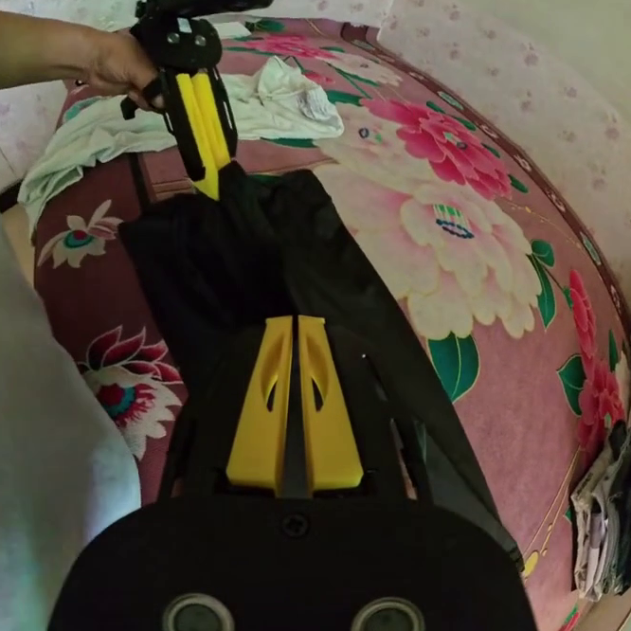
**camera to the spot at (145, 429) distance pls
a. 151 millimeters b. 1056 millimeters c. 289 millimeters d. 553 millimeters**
c.

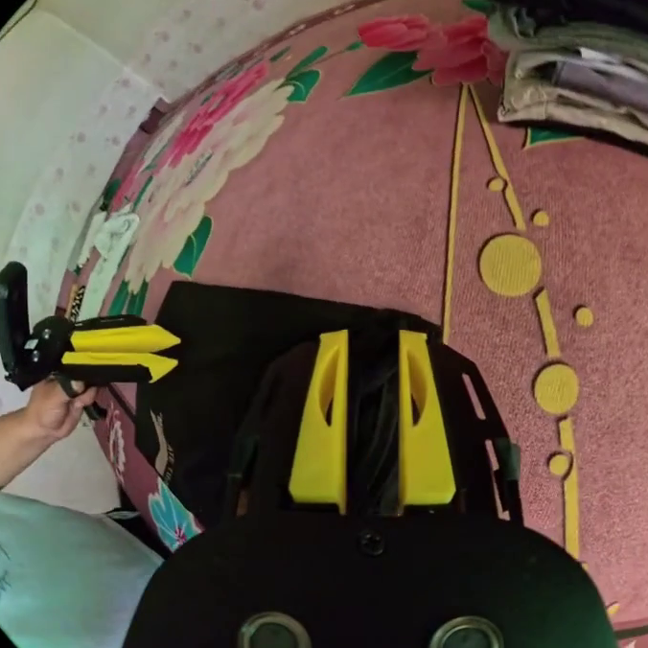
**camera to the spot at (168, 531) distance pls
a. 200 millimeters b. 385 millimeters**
b.

